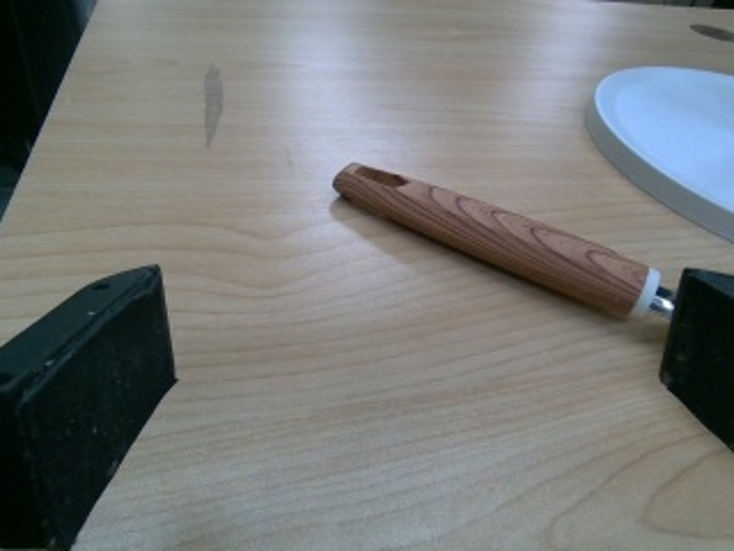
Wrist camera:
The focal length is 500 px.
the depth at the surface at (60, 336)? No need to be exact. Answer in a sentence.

I'd say 7 cm.

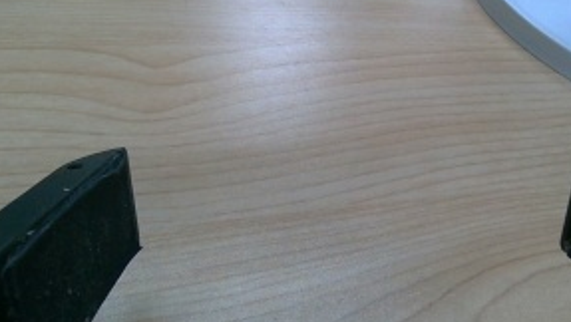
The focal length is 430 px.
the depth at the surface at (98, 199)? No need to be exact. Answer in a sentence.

I'd say 8 cm.

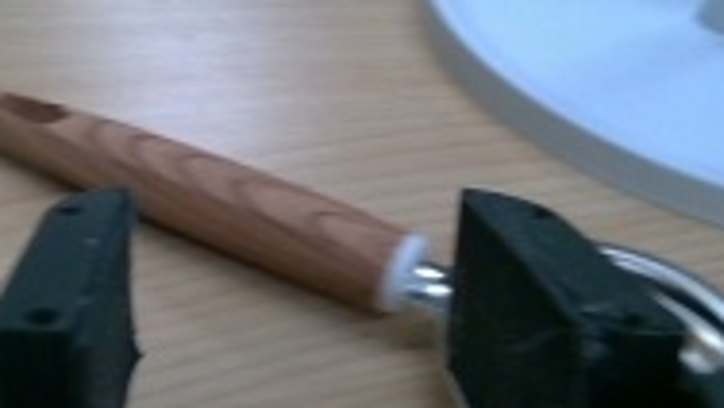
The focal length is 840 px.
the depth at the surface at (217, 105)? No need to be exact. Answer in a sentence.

I'd say 24 cm.

